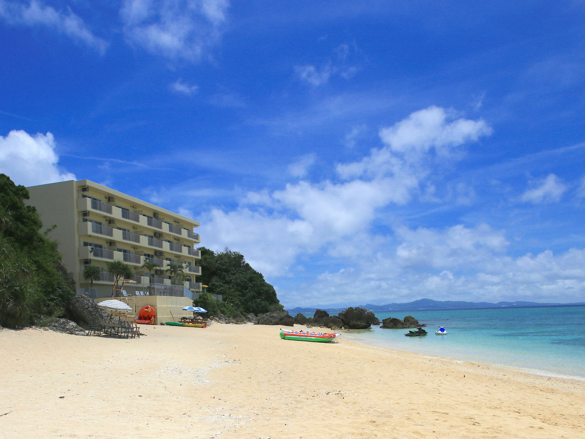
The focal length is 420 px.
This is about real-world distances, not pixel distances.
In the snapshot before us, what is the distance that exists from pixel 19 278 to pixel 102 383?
1251 cm

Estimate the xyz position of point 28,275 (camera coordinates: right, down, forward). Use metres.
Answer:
(-13.01, 2.78, 20.20)

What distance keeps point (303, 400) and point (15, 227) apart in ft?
67.3

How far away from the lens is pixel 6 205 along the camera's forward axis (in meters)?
22.5

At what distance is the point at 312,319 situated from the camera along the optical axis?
58.9 meters

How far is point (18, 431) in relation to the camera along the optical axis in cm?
615

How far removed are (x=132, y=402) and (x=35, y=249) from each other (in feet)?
63.5

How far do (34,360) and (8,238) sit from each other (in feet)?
38.2

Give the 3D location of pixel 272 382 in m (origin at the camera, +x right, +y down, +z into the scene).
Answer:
(-0.56, 4.55, 11.62)

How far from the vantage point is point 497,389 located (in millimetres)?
12471

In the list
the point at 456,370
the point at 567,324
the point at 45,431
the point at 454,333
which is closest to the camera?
the point at 45,431

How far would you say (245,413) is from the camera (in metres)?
8.20

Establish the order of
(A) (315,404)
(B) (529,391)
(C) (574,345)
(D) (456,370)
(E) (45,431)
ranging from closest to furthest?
(E) (45,431) < (A) (315,404) < (B) (529,391) < (D) (456,370) < (C) (574,345)

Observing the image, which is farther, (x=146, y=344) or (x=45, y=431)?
(x=146, y=344)

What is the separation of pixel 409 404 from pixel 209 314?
32.6m

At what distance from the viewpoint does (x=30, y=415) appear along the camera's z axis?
7.11 m

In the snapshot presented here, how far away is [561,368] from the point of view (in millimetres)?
19208

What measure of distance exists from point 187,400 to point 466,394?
7291mm

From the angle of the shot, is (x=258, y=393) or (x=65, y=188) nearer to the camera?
(x=258, y=393)

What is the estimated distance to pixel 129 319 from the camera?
99.8 feet

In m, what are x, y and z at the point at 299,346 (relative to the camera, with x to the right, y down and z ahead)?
(0.36, 6.70, 21.93)

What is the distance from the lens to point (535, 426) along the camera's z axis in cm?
803

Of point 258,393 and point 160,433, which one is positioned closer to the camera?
point 160,433
